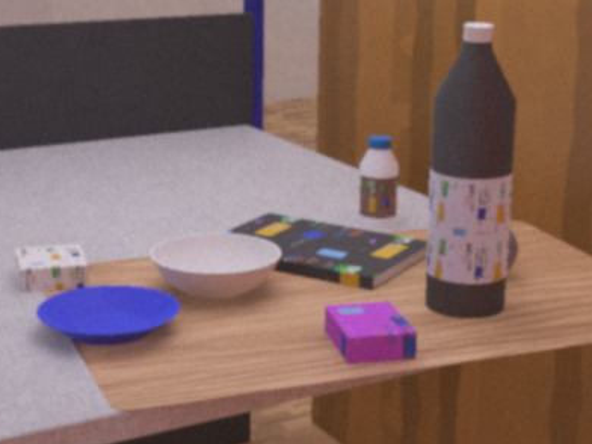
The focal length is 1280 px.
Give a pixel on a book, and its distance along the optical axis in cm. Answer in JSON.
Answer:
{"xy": [336, 249], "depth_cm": 155.6}

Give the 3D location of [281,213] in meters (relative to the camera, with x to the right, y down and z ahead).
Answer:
(-0.020, -0.011, 1.766)

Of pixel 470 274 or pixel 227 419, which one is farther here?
pixel 227 419

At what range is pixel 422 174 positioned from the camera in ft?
7.04

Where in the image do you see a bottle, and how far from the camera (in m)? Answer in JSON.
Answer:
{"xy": [470, 183], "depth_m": 1.338}

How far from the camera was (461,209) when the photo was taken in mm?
1348

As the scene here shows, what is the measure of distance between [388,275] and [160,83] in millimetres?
848

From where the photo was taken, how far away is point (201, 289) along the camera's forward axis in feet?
4.59

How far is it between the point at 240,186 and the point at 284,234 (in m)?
0.31

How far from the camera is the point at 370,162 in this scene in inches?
66.22

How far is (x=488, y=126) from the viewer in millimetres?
1321

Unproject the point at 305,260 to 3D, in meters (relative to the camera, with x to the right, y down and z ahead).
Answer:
(0.012, 0.045, 1.515)

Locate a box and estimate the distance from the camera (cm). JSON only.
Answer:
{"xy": [52, 268], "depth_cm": 144.1}

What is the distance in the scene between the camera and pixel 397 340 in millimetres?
1259

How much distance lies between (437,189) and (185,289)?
0.974ft

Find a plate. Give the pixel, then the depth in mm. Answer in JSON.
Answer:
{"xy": [107, 313], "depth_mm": 1370}

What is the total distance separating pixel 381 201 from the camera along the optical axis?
5.541 ft

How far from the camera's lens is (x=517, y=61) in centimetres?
189.4

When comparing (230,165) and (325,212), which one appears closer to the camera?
(325,212)

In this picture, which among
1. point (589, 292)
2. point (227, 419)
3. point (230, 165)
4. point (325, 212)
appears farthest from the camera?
point (227, 419)

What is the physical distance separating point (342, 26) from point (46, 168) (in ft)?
2.05
